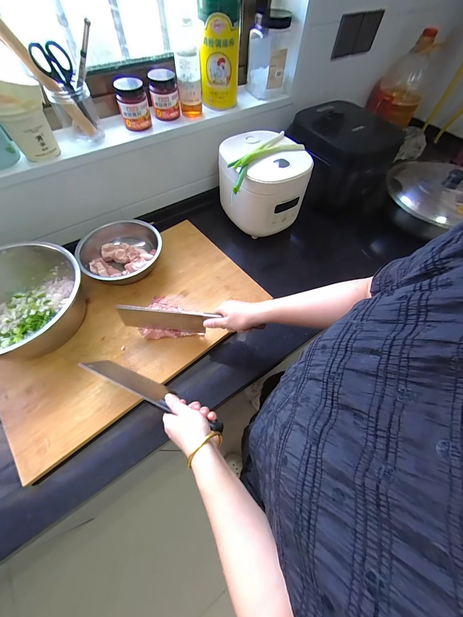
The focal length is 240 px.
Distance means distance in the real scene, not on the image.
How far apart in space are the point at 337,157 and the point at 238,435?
1.130 metres

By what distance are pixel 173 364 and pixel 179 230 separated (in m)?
0.427

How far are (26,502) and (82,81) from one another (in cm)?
82.0

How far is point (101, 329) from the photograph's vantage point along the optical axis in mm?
562

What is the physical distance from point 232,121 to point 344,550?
2.793 feet

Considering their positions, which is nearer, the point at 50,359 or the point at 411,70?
the point at 50,359

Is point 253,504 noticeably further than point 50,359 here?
No

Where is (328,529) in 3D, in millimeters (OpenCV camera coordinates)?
(64, 145, 157)

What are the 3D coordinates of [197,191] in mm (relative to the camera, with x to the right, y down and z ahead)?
(-112, -381, 783)

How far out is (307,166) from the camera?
0.590 metres

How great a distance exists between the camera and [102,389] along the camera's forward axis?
0.490 meters

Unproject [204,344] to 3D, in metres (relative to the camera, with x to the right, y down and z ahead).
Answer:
(-0.060, 0.081, 0.542)

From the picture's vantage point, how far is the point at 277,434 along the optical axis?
247mm

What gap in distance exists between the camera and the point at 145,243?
2.149ft

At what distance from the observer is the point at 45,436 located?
44.3 cm

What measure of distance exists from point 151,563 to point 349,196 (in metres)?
1.720

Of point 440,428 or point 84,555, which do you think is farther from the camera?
point 84,555

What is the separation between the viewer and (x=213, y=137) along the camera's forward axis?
66.4 centimetres

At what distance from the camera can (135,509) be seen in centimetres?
125.4

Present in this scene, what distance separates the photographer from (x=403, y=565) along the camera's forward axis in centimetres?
12.6

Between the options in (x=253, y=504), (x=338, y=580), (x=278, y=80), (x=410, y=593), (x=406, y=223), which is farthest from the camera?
(x=406, y=223)

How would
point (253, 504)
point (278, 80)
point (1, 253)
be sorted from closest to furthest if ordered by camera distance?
point (253, 504) < point (1, 253) < point (278, 80)

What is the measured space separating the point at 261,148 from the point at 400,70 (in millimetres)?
683
